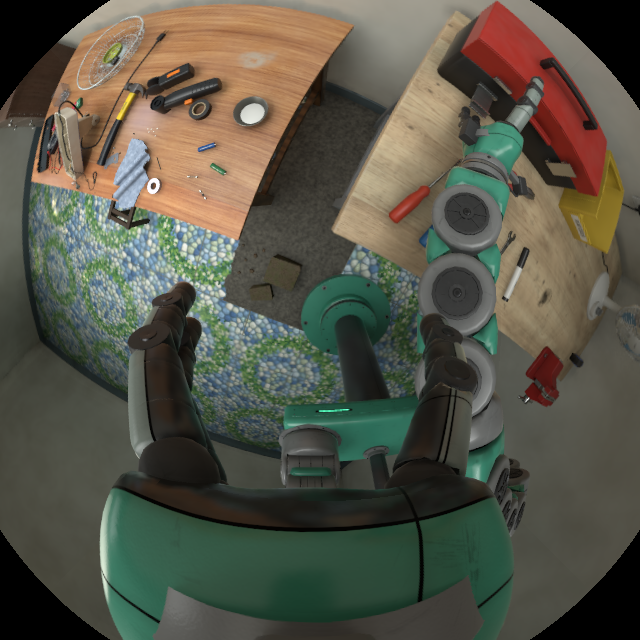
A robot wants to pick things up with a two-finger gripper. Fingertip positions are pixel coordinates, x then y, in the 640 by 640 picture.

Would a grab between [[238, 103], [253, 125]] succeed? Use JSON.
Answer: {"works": true}

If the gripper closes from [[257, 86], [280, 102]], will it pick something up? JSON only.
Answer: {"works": false, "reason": "misses"}

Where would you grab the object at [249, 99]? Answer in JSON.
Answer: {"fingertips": [[231, 111], [254, 127]]}

